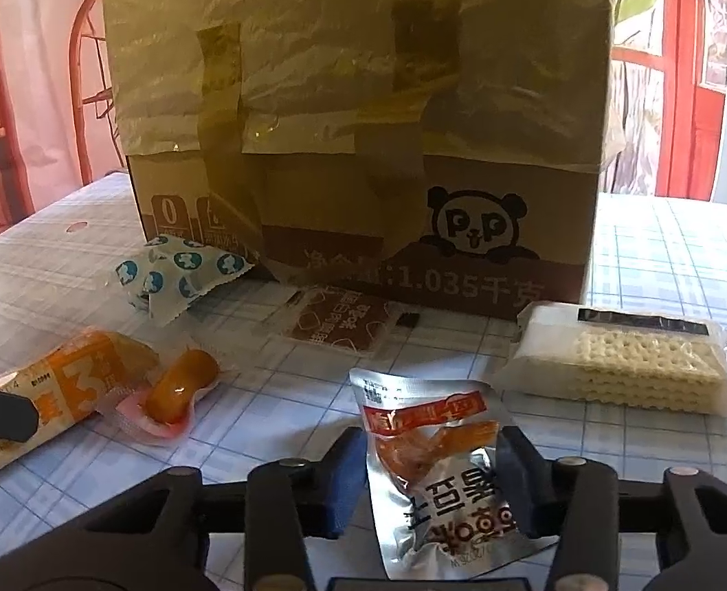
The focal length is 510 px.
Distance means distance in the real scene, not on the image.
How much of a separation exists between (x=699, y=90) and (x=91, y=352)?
680 mm

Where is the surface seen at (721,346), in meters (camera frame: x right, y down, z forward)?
(0.145, 0.020, 0.172)

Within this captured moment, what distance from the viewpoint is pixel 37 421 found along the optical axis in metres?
0.176

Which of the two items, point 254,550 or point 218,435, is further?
point 218,435

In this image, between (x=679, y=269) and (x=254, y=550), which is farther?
(x=679, y=269)

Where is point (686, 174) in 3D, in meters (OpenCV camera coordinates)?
(0.417, -0.166, 0.563)

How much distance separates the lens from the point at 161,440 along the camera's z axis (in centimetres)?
19.8

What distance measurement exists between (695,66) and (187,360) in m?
0.640

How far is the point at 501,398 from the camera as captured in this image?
19.5 cm

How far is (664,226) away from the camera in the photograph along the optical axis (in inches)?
12.83

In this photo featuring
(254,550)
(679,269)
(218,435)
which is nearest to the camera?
(254,550)

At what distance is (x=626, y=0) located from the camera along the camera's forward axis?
47.0 cm

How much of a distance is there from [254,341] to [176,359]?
42 millimetres

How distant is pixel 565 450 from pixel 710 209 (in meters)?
0.314

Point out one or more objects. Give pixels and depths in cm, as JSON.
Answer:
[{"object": "cardboard box", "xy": [359, 132], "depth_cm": 19.8}, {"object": "red-framed doorway", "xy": [685, 29], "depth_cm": 47.5}, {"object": "silver pouch", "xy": [441, 476], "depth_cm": 13.1}]

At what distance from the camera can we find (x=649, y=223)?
33.2 centimetres

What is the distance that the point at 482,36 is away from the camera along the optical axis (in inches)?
7.13

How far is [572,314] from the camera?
205 millimetres
